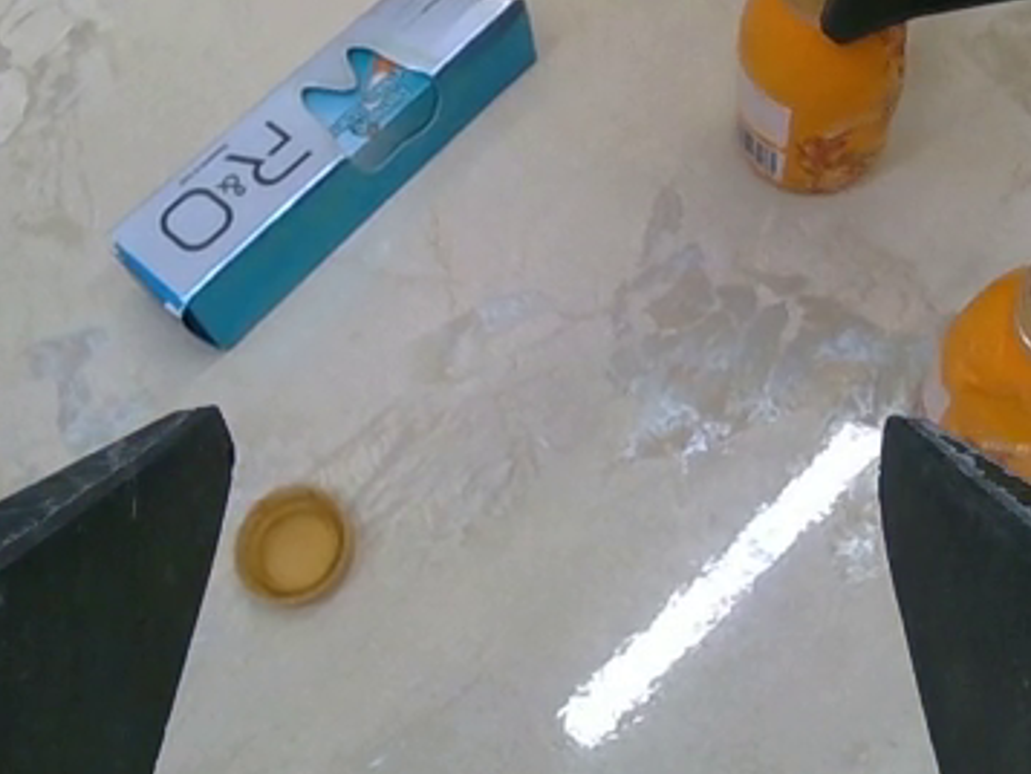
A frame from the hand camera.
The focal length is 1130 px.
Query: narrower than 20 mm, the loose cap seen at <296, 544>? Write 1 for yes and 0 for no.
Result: 0
